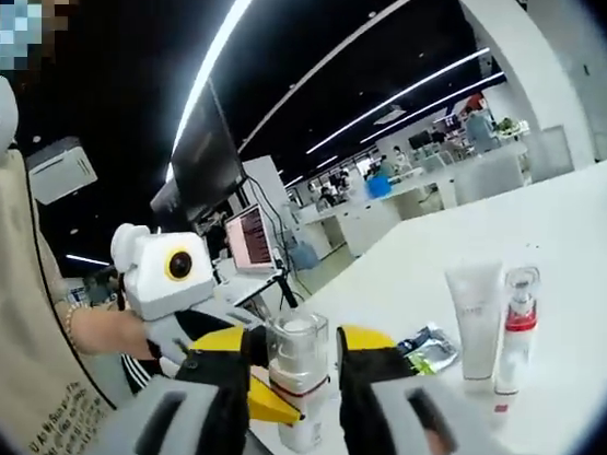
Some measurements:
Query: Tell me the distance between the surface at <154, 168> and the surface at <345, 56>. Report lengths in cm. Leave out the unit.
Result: 323.1
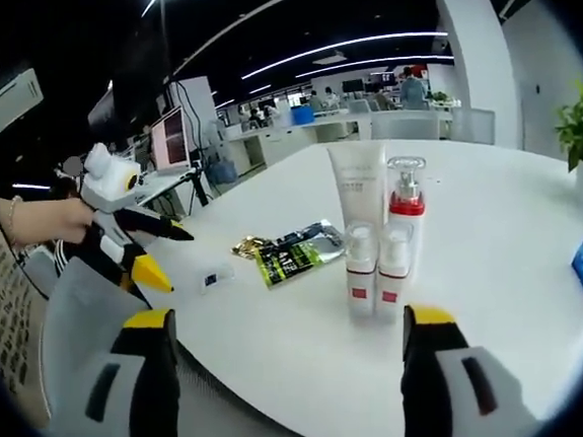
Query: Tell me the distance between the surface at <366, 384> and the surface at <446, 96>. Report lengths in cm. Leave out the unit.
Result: 549.7
